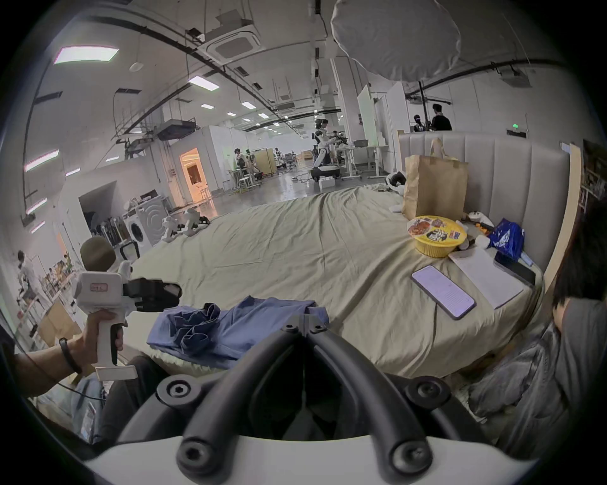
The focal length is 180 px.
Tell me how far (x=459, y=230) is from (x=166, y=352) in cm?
82.5

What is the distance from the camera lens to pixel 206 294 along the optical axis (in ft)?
1.529

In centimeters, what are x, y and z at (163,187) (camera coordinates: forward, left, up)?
(583.0, 585.6, 233.4)

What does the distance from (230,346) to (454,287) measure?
19.18 inches

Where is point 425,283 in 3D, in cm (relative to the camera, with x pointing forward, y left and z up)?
(34.0, -27.4, -9.1)

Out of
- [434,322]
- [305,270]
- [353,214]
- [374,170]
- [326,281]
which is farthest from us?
[374,170]

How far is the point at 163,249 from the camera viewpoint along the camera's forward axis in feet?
3.034

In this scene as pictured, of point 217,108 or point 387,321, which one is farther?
point 217,108

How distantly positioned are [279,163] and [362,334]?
7266mm

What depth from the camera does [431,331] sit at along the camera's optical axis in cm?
24.3

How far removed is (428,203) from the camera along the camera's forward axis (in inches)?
19.98

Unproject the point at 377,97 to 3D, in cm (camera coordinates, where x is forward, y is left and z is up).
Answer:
(292.4, -165.9, 326.5)

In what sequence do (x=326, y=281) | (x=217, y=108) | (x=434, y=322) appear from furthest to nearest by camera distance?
(x=217, y=108) → (x=326, y=281) → (x=434, y=322)

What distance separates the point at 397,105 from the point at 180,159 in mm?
7925

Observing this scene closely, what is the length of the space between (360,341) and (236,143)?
26.657 ft

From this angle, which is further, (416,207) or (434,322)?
(416,207)

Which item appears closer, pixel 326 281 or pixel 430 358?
pixel 430 358

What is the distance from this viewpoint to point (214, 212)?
405.0 cm

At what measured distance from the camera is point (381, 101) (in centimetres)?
274.9

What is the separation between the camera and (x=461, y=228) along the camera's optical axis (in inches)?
15.53

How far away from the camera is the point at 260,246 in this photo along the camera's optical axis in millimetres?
671

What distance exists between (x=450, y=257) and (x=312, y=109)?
793.8 centimetres

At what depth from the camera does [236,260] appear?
0.613m
